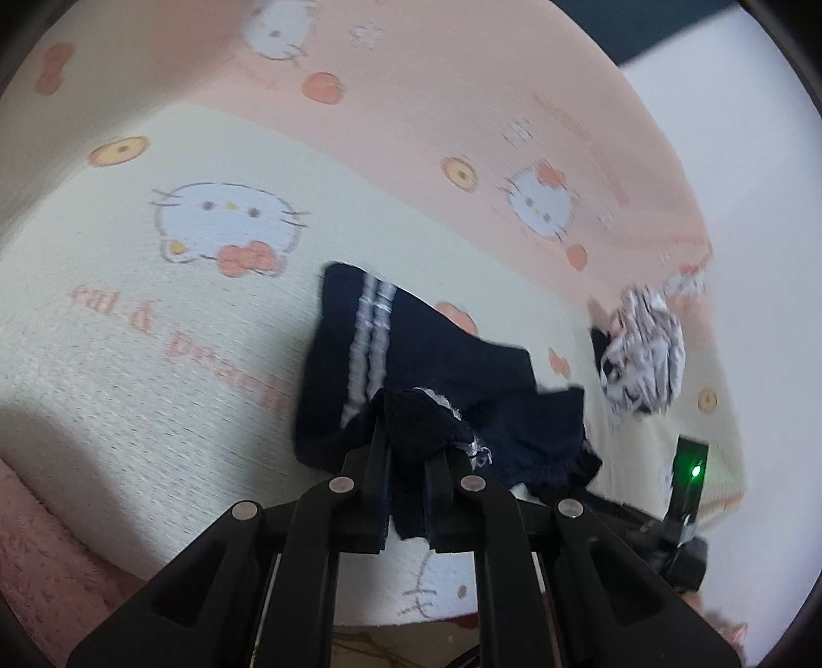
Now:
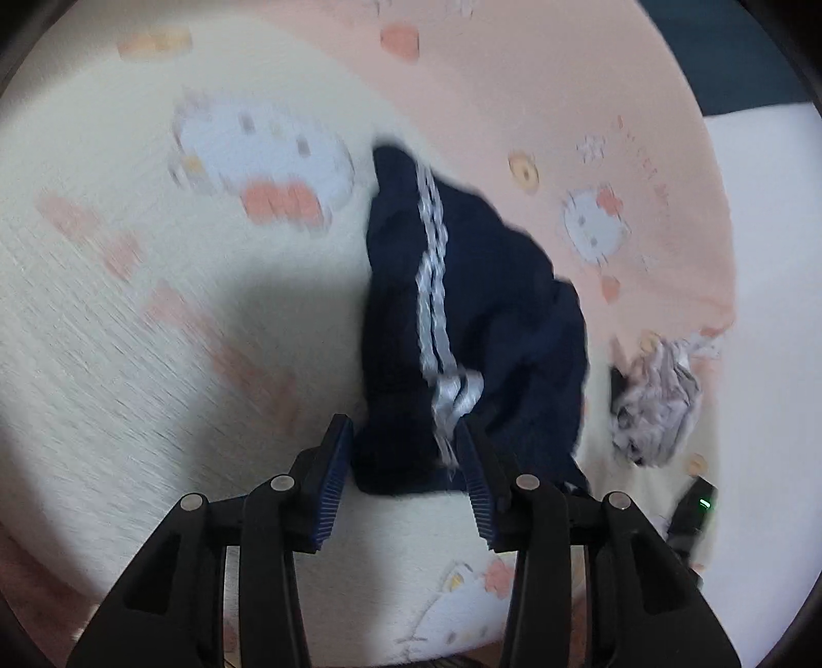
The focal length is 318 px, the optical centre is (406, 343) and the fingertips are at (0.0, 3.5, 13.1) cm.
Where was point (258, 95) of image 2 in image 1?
[209, 175]
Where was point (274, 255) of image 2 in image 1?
[247, 297]
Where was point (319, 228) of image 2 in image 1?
[277, 269]
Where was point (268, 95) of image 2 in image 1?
[218, 173]
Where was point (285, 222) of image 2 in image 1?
[251, 271]
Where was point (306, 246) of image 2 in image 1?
[270, 285]
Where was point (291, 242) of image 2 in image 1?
[258, 285]
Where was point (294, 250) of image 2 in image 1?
[261, 290]
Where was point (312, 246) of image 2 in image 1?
[274, 284]
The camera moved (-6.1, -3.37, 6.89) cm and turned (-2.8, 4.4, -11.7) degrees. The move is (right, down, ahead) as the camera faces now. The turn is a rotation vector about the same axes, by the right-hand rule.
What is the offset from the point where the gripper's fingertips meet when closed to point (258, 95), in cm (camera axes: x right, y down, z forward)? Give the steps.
In image 1: (209, 175)
Lens distortion: too large to triangulate
Depth ≈ 12.0 cm
Right of the camera ≈ -8.1 cm
Down from the camera ≈ -13.6 cm
Offset = (right, down, depth) − fingertips = (-8.1, -13.6, 12.0) − (0.0, 3.5, 13.1) = (-8.1, -17.1, -1.1) cm
If I closed now, would that point be between the fingertips? no
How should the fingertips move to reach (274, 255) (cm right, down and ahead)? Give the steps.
In image 1: (247, 297)
Lens distortion: too large to triangulate
Depth ≈ 11.1 cm
Right of the camera ≈ -5.1 cm
Down from the camera ≈ -3.4 cm
Offset = (right, down, depth) − fingertips = (-5.1, -3.4, 11.1) − (0.0, 3.5, 13.1) = (-5.1, -6.9, -2.0) cm
If I closed now, would that point be between the fingertips? no
